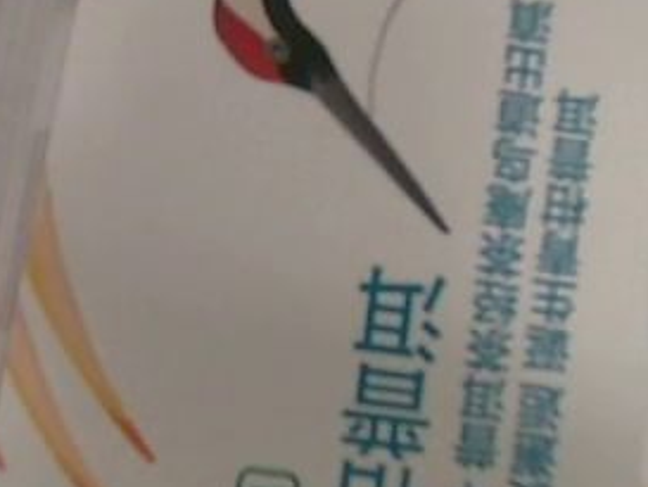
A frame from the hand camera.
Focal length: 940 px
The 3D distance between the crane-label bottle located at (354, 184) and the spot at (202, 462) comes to 2.0 cm.
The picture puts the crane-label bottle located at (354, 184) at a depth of 6.0 cm.
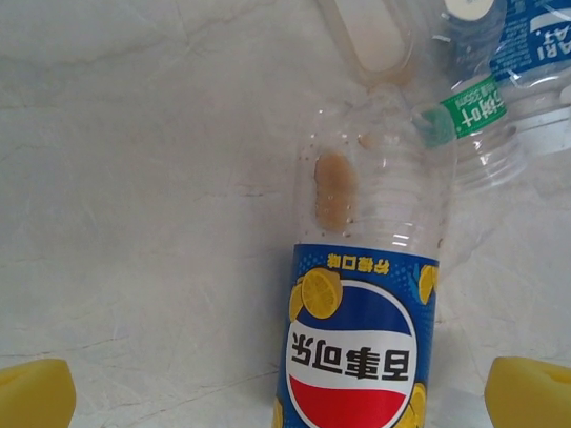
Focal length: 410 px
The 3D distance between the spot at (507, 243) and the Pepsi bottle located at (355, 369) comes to 16.6 cm.
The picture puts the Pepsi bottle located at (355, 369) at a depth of 13.6 cm.
